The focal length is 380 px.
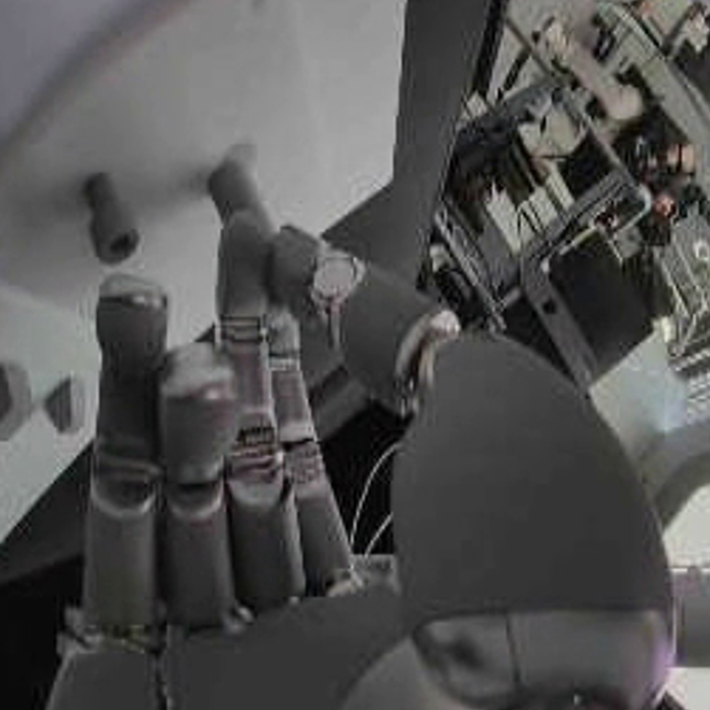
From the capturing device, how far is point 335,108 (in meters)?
0.150

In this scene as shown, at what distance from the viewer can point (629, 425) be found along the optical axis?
3269 mm

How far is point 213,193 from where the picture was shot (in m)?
0.129

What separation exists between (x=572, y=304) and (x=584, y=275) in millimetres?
84

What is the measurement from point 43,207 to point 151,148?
3.6 centimetres

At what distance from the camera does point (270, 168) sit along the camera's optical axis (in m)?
0.151

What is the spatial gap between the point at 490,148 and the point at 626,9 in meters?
1.863

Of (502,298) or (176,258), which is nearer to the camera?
(176,258)

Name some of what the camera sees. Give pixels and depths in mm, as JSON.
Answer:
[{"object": "short grey upright peg", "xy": [111, 216], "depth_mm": 89}]

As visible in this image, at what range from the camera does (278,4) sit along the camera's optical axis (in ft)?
0.298

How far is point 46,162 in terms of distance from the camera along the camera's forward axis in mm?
77

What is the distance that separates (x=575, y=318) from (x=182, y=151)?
119.3 cm

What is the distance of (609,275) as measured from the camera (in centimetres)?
100.8

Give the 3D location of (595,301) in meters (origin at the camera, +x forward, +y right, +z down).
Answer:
(1.026, 0.736, -0.137)

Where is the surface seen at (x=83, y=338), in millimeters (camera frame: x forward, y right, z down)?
(145, -121, -7)

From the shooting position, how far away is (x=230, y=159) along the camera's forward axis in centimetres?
13.0

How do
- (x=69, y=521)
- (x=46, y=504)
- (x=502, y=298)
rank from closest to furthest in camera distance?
(x=46, y=504), (x=69, y=521), (x=502, y=298)

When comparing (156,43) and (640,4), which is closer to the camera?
(156,43)
